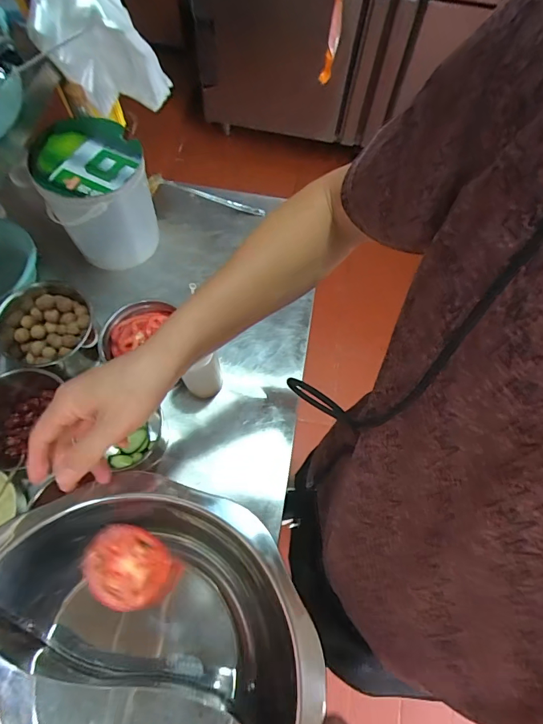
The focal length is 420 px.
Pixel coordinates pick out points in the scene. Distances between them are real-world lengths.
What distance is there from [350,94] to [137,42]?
4.132 ft

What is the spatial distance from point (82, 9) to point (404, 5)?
4.046ft

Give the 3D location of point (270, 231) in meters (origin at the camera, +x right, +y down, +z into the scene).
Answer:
(-0.001, -0.130, 0.414)

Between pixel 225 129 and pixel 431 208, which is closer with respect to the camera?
pixel 431 208

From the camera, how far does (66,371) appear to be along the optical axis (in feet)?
2.377

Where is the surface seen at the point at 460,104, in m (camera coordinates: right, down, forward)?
(0.100, -0.136, 0.220)

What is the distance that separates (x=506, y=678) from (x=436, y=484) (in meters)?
0.132

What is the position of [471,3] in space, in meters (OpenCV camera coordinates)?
(0.656, -1.179, 1.367)

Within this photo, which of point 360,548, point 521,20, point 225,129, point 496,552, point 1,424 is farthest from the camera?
point 225,129

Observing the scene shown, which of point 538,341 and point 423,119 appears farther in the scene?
point 423,119

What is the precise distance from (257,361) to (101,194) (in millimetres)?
377

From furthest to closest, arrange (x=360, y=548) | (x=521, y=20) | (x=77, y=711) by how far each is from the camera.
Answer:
(x=77, y=711)
(x=360, y=548)
(x=521, y=20)

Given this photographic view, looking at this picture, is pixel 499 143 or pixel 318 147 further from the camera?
pixel 318 147

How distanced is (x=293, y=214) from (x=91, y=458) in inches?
11.54

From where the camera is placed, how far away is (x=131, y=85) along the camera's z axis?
2.465 ft

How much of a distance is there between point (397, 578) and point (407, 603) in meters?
0.019

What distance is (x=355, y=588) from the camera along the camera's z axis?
1.250 ft

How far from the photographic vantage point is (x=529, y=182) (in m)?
0.200

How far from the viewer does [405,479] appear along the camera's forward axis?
0.318 metres

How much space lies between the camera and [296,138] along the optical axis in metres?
1.781

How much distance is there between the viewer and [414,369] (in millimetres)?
305

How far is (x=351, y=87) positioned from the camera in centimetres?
161.6

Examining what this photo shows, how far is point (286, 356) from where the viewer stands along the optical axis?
2.578 feet
